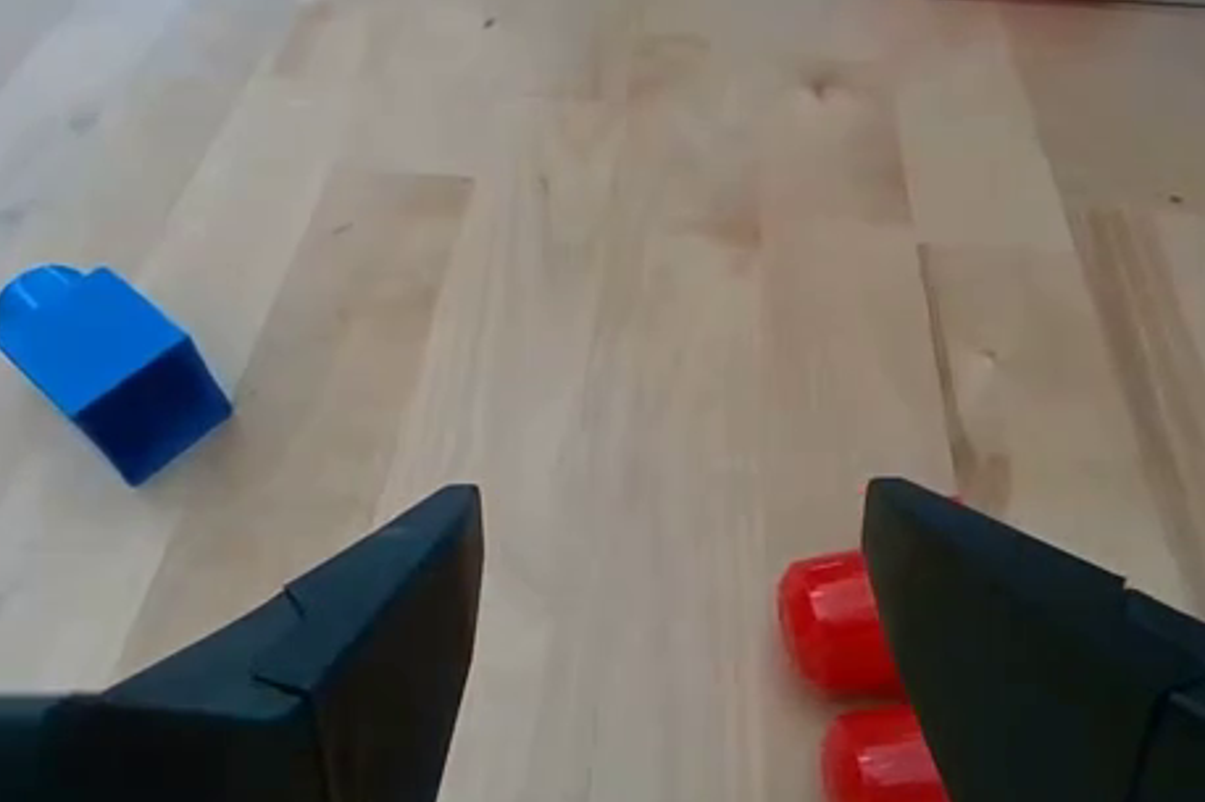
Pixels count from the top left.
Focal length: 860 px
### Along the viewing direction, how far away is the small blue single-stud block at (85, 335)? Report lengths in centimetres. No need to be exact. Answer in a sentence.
Along the camera's viewing axis, the small blue single-stud block at (85, 335) is 20 centimetres out.

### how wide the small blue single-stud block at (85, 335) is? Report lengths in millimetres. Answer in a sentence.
The width of the small blue single-stud block at (85, 335) is 31 millimetres.

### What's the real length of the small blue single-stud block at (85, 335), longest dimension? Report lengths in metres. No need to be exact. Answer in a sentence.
The span of the small blue single-stud block at (85, 335) along its longest direction is 0.06 metres.

